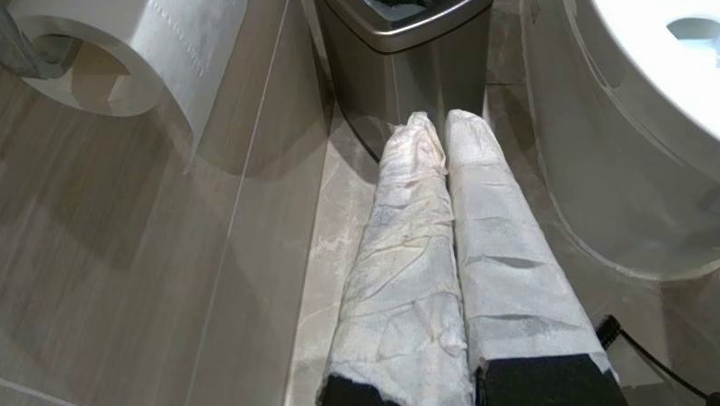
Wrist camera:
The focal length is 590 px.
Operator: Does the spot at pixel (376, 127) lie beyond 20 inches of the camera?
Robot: yes
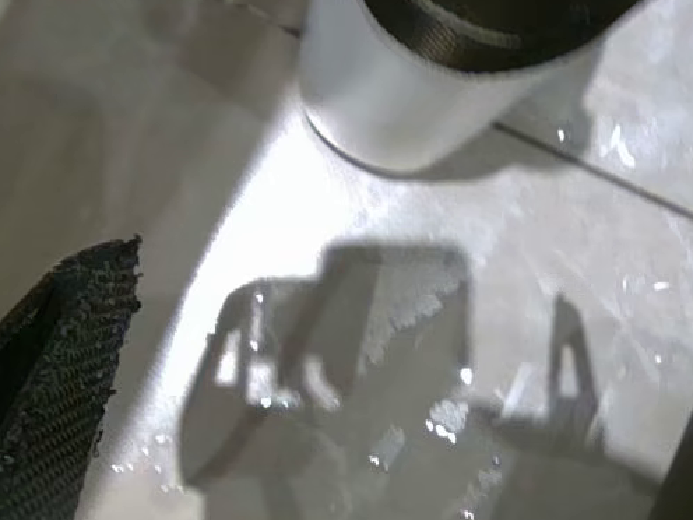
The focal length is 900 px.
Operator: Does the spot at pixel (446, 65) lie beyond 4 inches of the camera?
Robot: yes
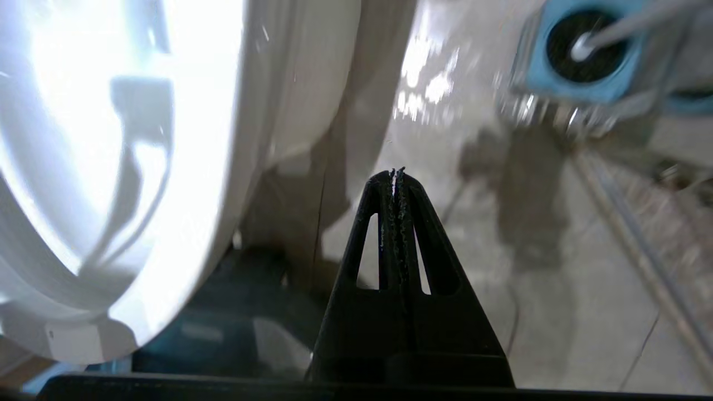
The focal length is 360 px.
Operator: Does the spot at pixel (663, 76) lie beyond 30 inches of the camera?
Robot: no
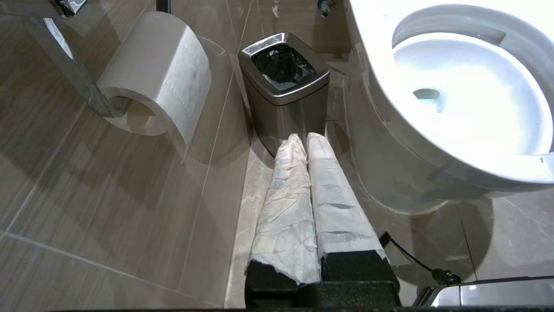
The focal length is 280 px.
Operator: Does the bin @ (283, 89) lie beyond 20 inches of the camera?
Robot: yes
